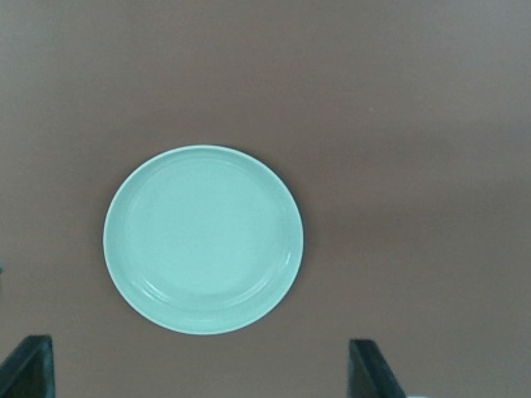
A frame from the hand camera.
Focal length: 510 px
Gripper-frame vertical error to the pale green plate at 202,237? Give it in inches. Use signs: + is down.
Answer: 2.1
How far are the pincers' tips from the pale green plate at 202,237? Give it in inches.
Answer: 14.2
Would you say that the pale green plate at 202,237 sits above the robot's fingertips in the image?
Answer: yes
